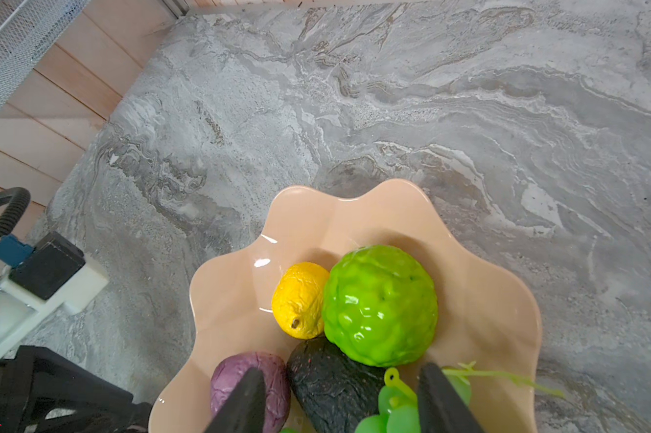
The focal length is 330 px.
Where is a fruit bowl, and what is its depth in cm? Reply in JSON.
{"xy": [488, 331], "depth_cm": 19.2}
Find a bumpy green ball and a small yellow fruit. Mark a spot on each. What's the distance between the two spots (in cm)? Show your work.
Bumpy green ball: pixel (381, 300), depth ≈ 18.5 cm
Small yellow fruit: pixel (299, 292), depth ≈ 22.9 cm
Gap across the image ≈ 5.1 cm
Depth gap = 22.9 - 18.5 = 4.4 cm
Distance = √(gap across the image² + depth gap²) = √(5.1² + 4.4²) = 6.7 cm
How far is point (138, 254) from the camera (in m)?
0.408
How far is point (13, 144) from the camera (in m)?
0.561
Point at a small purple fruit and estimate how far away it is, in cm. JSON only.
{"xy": [230, 369], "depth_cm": 21.4}
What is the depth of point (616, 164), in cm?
24.2
